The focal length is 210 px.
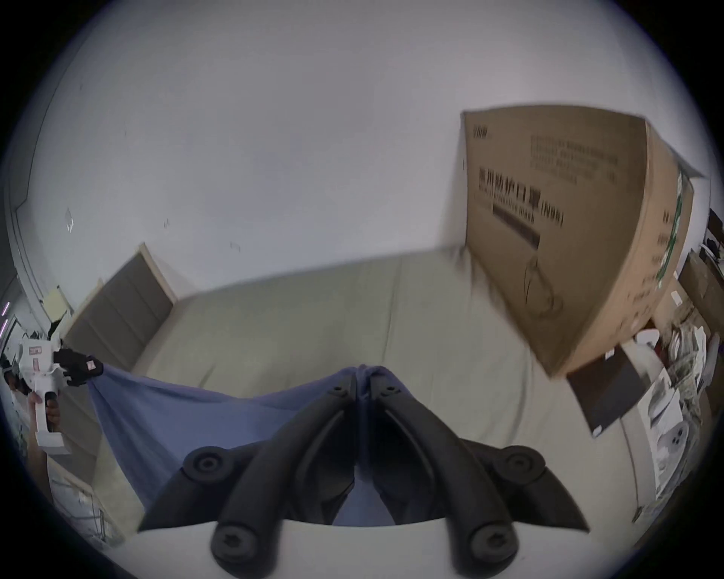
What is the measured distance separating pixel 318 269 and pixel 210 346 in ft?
1.617

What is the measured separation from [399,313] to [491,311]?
0.253 metres

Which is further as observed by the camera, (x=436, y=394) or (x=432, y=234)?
(x=432, y=234)

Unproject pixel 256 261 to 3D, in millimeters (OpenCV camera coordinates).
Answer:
(-442, -118, 832)

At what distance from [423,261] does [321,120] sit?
0.593 metres

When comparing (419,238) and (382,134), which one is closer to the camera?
(382,134)

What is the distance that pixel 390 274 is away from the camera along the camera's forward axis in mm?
718

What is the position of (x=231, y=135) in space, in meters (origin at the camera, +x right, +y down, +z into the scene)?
(-0.448, -0.530, 0.522)

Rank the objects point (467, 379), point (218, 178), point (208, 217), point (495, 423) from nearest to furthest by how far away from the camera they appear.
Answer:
point (495, 423) < point (467, 379) < point (218, 178) < point (208, 217)

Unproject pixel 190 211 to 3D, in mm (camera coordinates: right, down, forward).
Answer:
(-713, -328, 670)

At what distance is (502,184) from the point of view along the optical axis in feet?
1.426

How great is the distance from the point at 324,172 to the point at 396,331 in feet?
1.801

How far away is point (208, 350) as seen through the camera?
0.572 meters

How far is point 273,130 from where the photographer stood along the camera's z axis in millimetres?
535

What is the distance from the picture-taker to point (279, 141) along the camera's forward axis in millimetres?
560

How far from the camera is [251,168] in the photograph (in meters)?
0.606

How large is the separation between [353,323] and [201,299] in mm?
802

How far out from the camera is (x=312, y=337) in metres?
0.552

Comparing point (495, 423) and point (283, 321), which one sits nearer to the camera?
point (495, 423)

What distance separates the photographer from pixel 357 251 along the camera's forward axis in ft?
2.689

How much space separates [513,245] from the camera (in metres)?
0.451

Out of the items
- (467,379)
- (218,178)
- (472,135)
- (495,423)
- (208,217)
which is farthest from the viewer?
(208,217)

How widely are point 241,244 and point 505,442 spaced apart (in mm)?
1020
